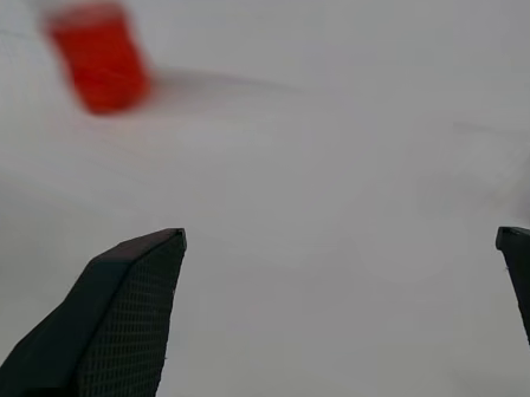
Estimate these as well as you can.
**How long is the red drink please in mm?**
79

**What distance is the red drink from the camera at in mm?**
335

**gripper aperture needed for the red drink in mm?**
52

